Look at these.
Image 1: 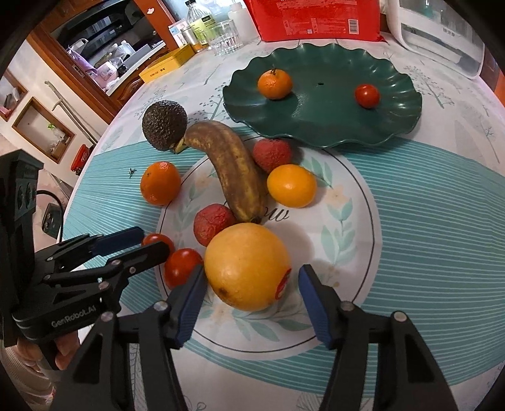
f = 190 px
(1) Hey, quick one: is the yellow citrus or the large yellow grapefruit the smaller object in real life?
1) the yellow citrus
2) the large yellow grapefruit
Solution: 1
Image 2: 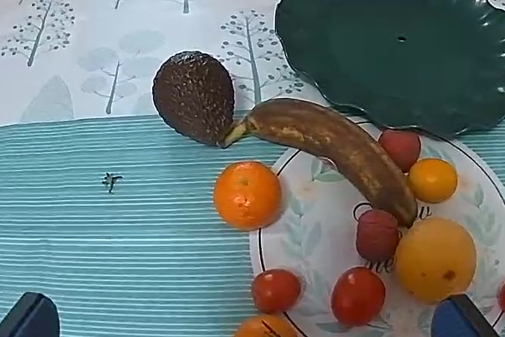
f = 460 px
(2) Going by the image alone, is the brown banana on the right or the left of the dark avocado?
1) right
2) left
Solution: 1
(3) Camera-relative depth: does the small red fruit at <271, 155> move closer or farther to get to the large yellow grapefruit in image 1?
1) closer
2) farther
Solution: 1
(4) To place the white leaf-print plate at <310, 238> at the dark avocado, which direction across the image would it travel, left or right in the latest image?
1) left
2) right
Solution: 1
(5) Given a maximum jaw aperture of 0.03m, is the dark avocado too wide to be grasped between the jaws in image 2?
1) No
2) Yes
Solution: 2
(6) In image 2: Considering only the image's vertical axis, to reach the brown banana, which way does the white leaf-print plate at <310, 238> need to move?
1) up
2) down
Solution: 1
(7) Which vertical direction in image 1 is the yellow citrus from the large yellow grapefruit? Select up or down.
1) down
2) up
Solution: 2
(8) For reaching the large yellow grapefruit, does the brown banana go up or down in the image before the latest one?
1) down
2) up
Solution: 1
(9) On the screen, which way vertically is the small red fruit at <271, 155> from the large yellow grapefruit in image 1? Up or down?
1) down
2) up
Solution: 2
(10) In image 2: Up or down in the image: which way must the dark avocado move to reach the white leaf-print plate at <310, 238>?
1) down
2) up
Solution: 1
